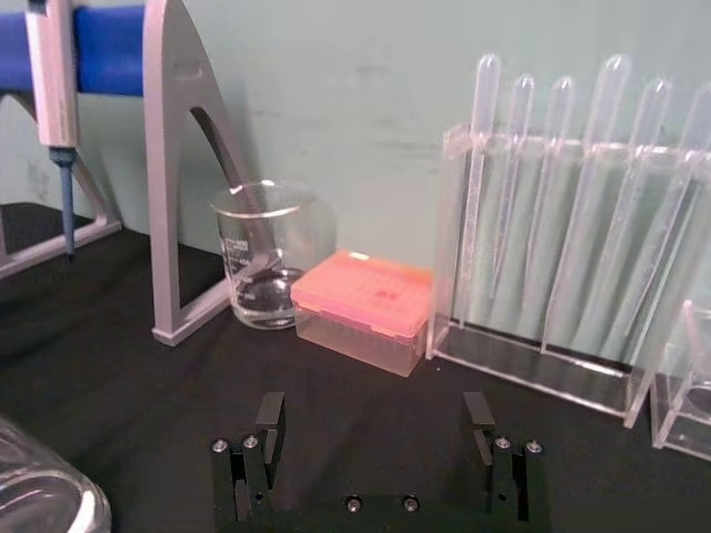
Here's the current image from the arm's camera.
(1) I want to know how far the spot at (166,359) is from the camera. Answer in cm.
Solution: 37.0 cm
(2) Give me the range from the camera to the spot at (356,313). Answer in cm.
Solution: 34.5 cm
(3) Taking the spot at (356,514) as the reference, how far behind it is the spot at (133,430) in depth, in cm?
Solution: 20.4 cm
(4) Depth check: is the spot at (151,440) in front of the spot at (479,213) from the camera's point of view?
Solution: yes
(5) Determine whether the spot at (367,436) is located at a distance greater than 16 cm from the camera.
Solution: yes
